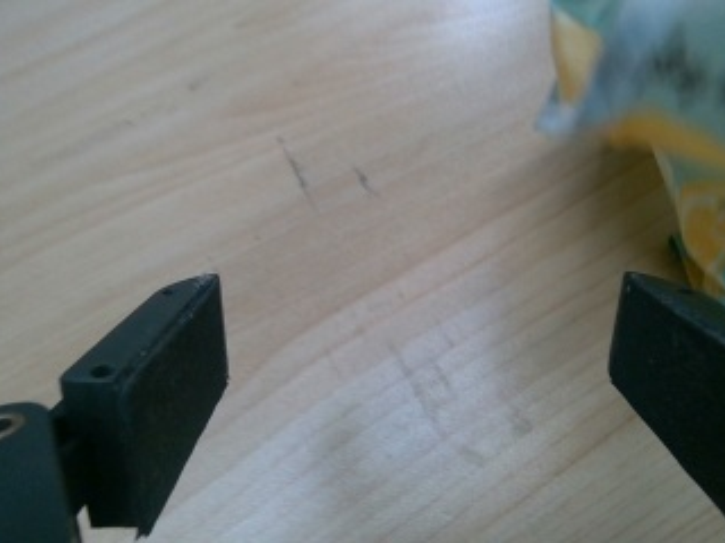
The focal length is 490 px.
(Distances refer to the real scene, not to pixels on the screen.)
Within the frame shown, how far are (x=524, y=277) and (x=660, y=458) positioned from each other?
0.062 metres

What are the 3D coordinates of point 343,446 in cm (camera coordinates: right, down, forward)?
(-0.6, 5.1, 14.1)

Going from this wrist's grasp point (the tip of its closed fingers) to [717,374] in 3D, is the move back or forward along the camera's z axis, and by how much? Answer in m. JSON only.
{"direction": "back", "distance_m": 0.041}

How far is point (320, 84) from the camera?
210 millimetres

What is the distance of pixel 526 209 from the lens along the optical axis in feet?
0.551

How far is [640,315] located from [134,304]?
15.7cm

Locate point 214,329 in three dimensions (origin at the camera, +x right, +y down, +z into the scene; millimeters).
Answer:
(-28, 11, 93)

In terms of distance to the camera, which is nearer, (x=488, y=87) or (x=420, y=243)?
(x=420, y=243)

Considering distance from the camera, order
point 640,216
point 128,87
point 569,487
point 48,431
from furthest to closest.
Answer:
1. point 128,87
2. point 640,216
3. point 569,487
4. point 48,431

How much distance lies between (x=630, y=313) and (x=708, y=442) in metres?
0.026

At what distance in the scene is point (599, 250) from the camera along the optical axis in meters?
0.157

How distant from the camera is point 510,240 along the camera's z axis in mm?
164

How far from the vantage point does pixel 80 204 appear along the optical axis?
199mm

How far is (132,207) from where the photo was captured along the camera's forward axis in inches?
7.66

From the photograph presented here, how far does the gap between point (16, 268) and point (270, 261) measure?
0.103 m

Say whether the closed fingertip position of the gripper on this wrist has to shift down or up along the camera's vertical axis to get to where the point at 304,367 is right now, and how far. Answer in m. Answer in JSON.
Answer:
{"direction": "down", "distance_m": 0.024}

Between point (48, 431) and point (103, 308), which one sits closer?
point (48, 431)

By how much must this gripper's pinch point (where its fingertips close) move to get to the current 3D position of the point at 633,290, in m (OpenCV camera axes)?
(0.039, -0.003, -0.022)

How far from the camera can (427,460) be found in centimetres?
13.6

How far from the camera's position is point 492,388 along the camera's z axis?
143 millimetres

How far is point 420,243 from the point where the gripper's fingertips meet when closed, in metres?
0.058

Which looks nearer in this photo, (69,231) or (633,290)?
(633,290)

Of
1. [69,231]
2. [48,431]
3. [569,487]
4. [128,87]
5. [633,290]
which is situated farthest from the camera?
[128,87]

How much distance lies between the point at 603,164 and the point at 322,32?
137 mm

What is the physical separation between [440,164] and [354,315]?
0.219 feet

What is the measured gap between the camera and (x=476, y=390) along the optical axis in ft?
0.469

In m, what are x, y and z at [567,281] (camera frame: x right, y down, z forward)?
(0.065, 0.003, 0.154)
